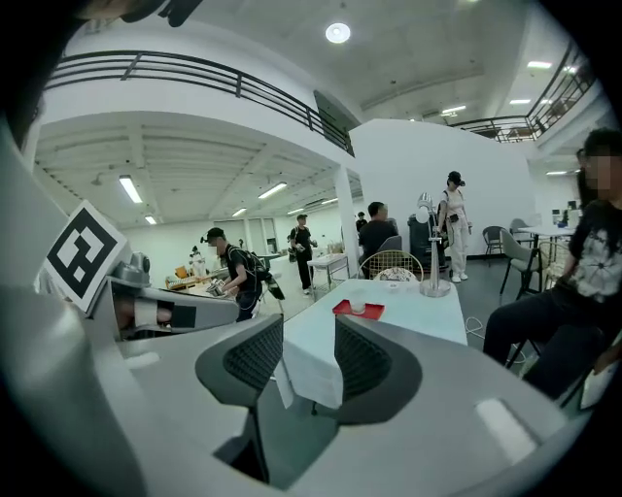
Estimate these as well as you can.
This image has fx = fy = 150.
Straight-line distance, the surface at (x=311, y=170) to the cup near (x=359, y=306): 3.7 m.
Ranking the surface at (x=421, y=327) and the cup near (x=359, y=306) by depth, the farther comes out as the cup near (x=359, y=306).
The camera depth at the surface at (x=265, y=242) is 6.3 m.
As the crow flies, the surface at (x=218, y=179) to the surface at (x=265, y=242) is 3.6 m.
The depth of the surface at (x=261, y=186) is 4.0 m.
The distance between the lens and the surface at (x=311, y=170) is 3.5 m.
The z-distance from the camera to the surface at (x=218, y=179) is 2.9 m.
